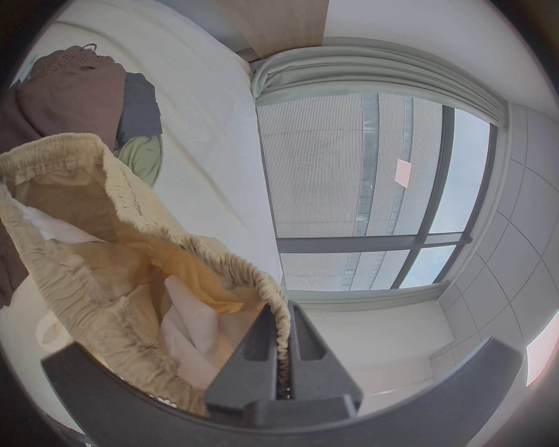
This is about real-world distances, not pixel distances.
the spot at pixel column 310, row 122 ↔ the spot at pixel column 317, row 200 distance: 0.65m
the spot at pixel column 340, row 214 ↔ the spot at pixel column 281, row 200 distance: 0.57m
the spot at pixel column 399, row 288 ↔ the spot at pixel column 355, row 345 distance: 0.97m
the spot at pixel column 355, row 345 z-depth: 1.47m
